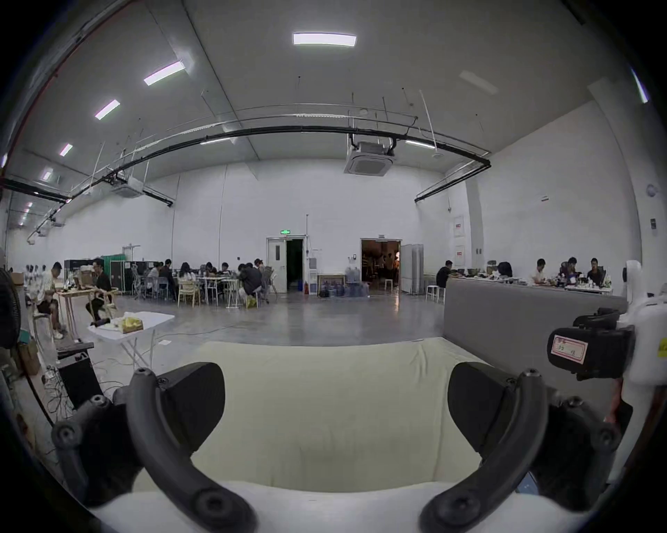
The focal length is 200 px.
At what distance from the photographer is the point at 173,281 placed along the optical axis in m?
4.280

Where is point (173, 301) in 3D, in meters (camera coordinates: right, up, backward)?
(-4.741, -1.017, -4.560)

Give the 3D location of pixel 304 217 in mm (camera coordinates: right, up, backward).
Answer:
(-1071, 1797, -6935)

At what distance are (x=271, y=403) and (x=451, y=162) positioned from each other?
8650 millimetres

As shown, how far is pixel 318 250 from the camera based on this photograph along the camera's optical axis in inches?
275.62

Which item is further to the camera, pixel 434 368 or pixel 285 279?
pixel 285 279

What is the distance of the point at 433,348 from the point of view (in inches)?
49.41

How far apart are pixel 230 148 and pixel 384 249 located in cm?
691.3

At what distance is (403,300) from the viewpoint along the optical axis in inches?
227.18

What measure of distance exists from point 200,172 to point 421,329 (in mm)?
9335

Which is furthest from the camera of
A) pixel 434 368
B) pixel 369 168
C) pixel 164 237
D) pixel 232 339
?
pixel 164 237

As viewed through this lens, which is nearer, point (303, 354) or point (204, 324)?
point (303, 354)

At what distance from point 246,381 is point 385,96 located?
18.595ft

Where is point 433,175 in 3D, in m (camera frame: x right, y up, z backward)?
(4.241, 3.946, -7.194)

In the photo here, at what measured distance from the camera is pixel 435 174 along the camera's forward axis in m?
7.193

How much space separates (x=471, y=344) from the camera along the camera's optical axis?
1084 millimetres

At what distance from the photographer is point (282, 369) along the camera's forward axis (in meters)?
1.059

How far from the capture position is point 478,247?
247.48 inches

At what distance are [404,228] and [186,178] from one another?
9415 mm

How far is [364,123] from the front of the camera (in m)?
4.526

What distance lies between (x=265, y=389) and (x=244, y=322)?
295.5cm

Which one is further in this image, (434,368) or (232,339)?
(232,339)

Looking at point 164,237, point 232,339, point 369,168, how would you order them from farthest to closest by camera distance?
1. point 164,237
2. point 369,168
3. point 232,339
